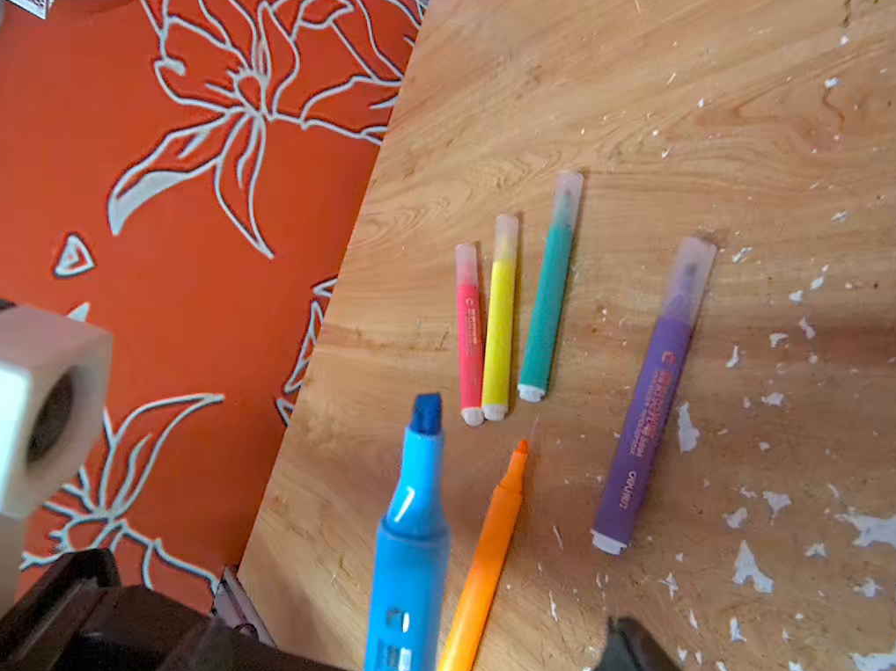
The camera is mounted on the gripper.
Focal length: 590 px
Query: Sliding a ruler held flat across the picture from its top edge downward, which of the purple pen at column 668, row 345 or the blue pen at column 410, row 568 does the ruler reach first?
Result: The purple pen.
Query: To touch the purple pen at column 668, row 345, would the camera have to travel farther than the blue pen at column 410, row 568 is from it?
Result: Yes.
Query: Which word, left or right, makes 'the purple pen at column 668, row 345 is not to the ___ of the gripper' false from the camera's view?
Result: Right.
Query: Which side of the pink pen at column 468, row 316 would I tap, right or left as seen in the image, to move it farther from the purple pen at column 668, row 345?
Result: Right.
